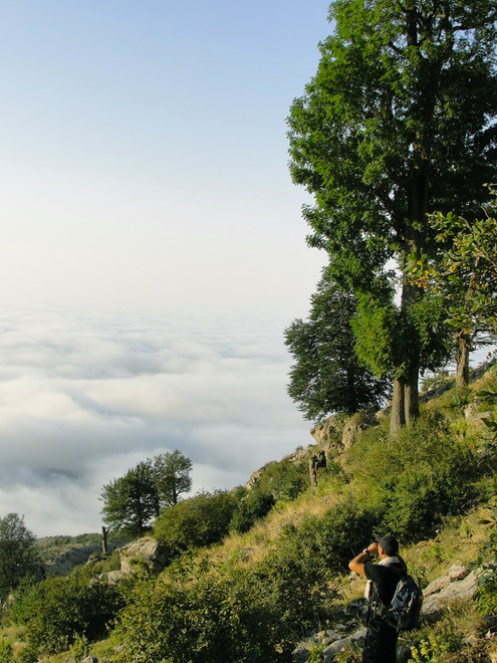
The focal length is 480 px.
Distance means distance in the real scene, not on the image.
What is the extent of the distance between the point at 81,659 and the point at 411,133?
54.8 feet

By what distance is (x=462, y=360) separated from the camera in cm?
2074

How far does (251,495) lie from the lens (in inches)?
979

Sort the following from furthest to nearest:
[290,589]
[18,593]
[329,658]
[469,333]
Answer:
[18,593]
[290,589]
[329,658]
[469,333]

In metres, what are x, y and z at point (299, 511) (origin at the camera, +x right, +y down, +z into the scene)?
(1.84, 6.47, 17.31)

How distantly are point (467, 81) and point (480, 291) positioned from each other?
13.0m

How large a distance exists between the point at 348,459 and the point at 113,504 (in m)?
30.3

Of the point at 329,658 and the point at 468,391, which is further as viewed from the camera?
the point at 468,391

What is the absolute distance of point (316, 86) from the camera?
50.6 feet

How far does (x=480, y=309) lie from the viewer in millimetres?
3902

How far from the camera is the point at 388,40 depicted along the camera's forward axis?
14.5 m

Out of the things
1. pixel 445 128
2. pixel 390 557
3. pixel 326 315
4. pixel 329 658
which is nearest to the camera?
pixel 390 557

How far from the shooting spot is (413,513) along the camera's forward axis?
1084 centimetres

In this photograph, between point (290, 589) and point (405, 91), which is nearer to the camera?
point (290, 589)

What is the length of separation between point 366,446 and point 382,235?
7886 millimetres

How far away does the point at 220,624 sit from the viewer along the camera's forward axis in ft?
16.9

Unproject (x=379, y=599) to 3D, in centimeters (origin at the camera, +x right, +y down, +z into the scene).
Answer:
(139, 284, 514)

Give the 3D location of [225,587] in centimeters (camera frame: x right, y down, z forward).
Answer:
(-28, 310, 586)

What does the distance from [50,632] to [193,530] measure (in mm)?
9703

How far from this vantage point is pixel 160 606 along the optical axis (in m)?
5.15

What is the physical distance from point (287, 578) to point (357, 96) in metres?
13.4

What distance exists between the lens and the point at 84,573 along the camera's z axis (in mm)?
21139
